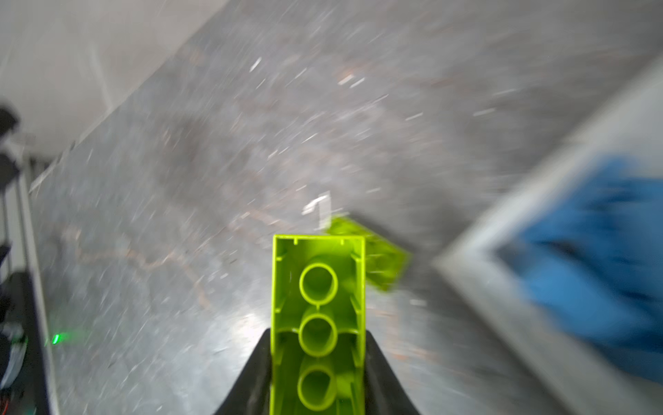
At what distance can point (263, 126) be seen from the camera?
27.1 cm

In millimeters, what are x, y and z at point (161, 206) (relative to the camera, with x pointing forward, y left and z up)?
(277, 189, 1)

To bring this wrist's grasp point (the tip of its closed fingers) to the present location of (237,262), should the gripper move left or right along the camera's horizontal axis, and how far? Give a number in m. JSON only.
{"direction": "left", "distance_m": 0.079}

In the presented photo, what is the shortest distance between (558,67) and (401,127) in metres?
0.137

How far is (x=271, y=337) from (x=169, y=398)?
8.43 inches

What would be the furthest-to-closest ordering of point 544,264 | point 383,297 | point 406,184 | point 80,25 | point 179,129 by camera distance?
1. point 80,25
2. point 179,129
3. point 406,184
4. point 383,297
5. point 544,264

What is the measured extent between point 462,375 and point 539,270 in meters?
0.090

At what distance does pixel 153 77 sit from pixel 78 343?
1.133ft

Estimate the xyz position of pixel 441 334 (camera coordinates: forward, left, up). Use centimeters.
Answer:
(16.8, -8.9, -8.7)

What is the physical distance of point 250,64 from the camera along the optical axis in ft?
1.012

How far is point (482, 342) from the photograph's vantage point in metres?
0.161

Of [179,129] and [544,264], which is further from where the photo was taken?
[179,129]

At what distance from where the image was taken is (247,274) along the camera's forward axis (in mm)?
221

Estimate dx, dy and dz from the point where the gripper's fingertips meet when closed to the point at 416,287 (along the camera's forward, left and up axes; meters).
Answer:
(0.087, -0.078, -0.008)

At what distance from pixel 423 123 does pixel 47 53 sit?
538 mm

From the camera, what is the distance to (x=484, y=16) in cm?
23.4

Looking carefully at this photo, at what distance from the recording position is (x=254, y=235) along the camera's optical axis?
23.2cm

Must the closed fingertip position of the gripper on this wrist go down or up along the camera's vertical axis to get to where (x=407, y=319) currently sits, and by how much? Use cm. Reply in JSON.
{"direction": "down", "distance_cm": 3.0}

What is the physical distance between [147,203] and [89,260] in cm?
9.6

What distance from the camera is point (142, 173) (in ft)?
0.994

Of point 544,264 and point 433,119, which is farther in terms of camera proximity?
point 433,119

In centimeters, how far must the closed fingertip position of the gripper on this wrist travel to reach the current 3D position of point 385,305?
10.6

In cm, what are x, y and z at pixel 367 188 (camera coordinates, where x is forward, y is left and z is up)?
(21.5, -4.5, 1.6)

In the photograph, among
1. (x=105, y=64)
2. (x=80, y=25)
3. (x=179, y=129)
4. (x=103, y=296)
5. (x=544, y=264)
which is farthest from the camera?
(x=105, y=64)

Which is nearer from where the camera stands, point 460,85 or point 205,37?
point 460,85

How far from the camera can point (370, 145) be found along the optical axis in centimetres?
22.7

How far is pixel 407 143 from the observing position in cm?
21.7
